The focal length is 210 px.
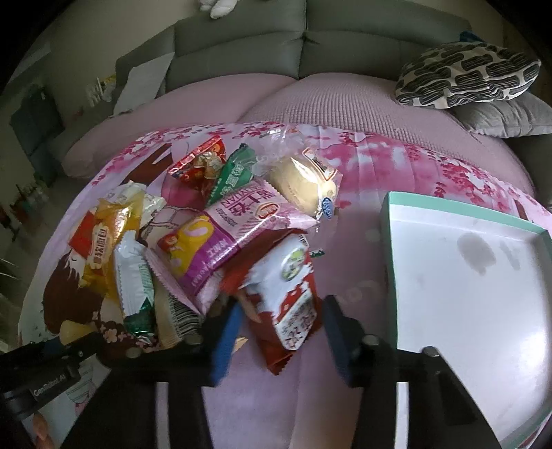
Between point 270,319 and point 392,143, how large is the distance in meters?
0.288

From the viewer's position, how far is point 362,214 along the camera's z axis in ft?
0.603

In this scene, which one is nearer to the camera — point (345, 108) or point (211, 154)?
point (211, 154)

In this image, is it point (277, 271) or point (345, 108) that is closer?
point (277, 271)

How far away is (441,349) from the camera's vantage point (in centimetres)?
10.5

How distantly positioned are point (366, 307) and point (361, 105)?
0.382 meters

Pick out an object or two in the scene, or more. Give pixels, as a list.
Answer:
- patterned pillow (465, 73)
- grey sofa (241, 38)
- teal-rimmed white tray (390, 221)

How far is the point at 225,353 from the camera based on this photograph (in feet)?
0.241

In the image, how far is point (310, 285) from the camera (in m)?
0.113

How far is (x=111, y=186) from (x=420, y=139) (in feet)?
1.696

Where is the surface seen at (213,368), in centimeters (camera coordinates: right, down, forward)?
(-2.2, 4.2, 6.0)

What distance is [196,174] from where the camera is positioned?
0.207 meters

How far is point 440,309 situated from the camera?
122 millimetres

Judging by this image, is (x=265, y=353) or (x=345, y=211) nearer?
(x=265, y=353)

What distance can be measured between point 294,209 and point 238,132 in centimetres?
24.1

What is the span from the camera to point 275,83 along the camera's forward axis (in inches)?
23.91

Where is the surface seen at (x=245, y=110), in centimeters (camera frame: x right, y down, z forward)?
(-8.9, -34.2, 46.4)

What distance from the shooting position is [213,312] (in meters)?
0.089
